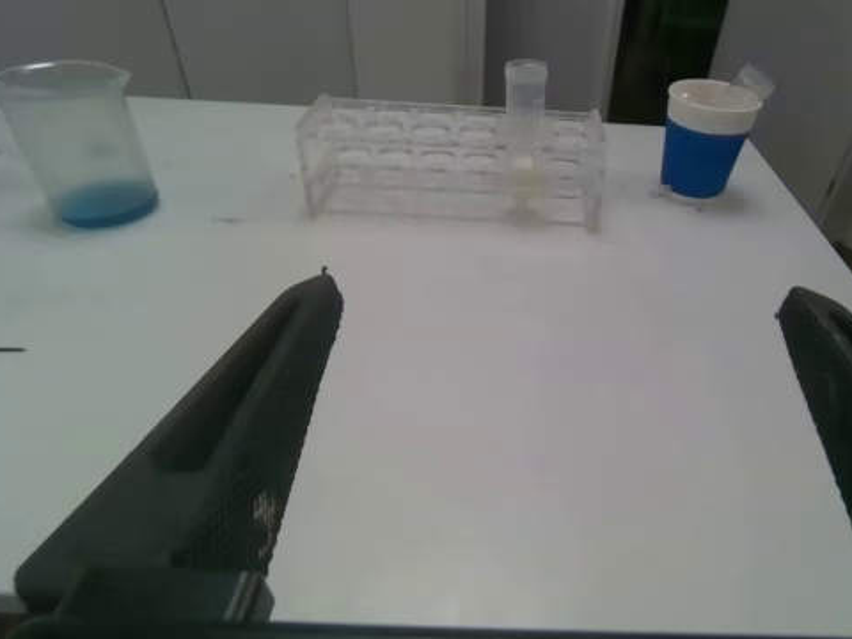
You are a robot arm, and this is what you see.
Width-wise, the blue-and-white paper cup comes in at 2.5 inches.
The maximum extent of the blue-and-white paper cup is roughly 4.0 inches.
The blue-and-white paper cup appears at a camera distance of 19.6 inches.
